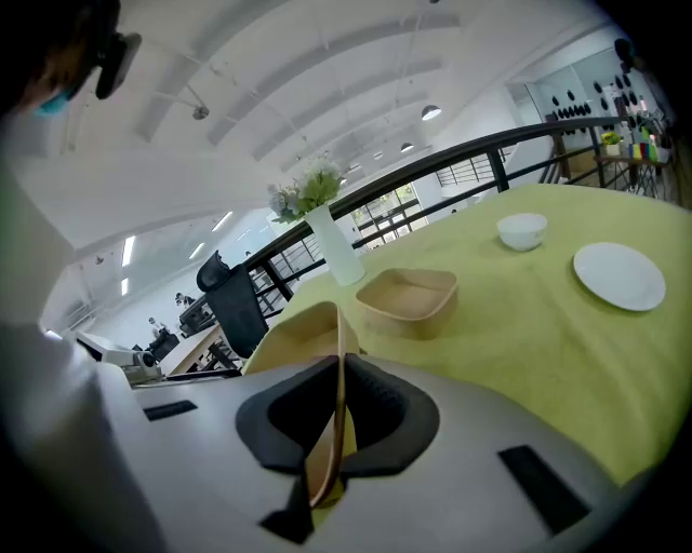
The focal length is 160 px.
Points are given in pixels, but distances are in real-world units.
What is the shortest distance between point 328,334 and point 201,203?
3555mm

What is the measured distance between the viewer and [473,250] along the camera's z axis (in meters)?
0.306

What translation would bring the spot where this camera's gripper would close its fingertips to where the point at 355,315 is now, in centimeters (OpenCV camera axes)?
(3.2, 3.6, 22.5)

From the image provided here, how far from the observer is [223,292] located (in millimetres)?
868

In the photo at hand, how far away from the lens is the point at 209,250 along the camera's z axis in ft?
15.006

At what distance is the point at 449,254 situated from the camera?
34.5 centimetres

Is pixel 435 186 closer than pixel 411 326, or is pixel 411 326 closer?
pixel 411 326

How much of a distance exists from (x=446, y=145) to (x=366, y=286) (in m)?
6.438

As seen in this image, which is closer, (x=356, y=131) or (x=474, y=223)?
(x=474, y=223)

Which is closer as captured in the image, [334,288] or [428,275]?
[428,275]

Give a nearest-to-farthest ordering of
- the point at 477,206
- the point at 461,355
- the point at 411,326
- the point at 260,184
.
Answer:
the point at 461,355
the point at 411,326
the point at 477,206
the point at 260,184

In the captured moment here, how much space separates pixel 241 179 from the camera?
3.233 meters

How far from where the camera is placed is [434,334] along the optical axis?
0.193 m

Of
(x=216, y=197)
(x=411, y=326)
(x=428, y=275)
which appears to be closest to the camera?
(x=411, y=326)

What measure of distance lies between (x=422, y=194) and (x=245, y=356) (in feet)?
20.770

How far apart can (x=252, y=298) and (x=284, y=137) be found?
456.9cm

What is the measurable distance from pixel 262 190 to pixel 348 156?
3.285 m

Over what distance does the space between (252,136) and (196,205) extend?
2.103 meters

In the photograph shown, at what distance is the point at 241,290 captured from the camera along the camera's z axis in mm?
826

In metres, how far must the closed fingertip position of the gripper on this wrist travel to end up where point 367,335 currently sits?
0.174

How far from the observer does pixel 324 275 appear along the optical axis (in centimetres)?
68.8

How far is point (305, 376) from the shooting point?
0.251 ft

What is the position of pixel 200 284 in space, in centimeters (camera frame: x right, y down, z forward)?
(-93.8, 7.6, 87.4)

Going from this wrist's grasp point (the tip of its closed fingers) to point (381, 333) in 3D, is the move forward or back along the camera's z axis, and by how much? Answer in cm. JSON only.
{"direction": "forward", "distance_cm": 14.7}

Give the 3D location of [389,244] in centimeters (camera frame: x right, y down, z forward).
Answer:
(18.4, -11.3, 62.8)

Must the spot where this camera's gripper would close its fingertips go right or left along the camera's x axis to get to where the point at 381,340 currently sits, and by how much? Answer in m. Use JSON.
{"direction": "right", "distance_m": 0.066}

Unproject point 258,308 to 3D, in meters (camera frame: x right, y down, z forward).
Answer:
(-0.466, 0.196, 0.836)
